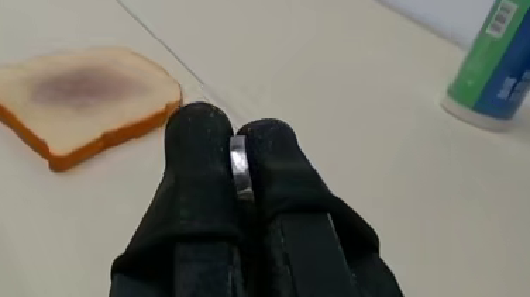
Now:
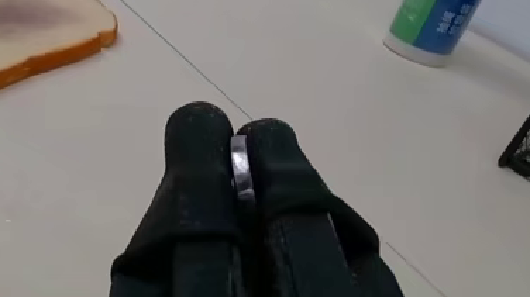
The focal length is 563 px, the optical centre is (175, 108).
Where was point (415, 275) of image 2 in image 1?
out of view
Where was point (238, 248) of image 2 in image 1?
on the gripper
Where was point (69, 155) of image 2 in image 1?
hidden
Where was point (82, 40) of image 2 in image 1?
[151, 112]
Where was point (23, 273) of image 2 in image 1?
out of view
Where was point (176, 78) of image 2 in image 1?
hidden
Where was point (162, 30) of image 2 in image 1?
[224, 97]
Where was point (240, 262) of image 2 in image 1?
on the gripper
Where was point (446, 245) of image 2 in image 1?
out of view
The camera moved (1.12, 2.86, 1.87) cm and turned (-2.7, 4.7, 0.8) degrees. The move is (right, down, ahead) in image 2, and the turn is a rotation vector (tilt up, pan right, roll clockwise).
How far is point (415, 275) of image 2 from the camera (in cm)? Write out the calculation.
In image 1: out of view, so can't triangulate
Estimated depth: about 25.6 cm
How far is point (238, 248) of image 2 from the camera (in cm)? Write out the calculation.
In image 1: it moves with the camera, so can't triangulate
Estimated depth: about 6.4 cm
